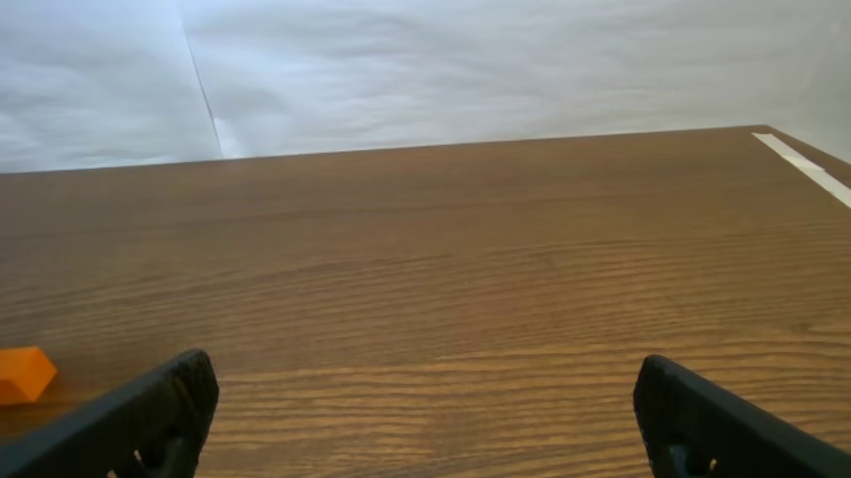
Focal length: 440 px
At what distance from the camera does the orange block appear? Give it in centimetres. Answer in JSON.
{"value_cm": 28.7}

How far do I shift left or right to line up with the orange block? Give it in centimetres. Answer in JSON. Use signs: + is right.
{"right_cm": -26.5}

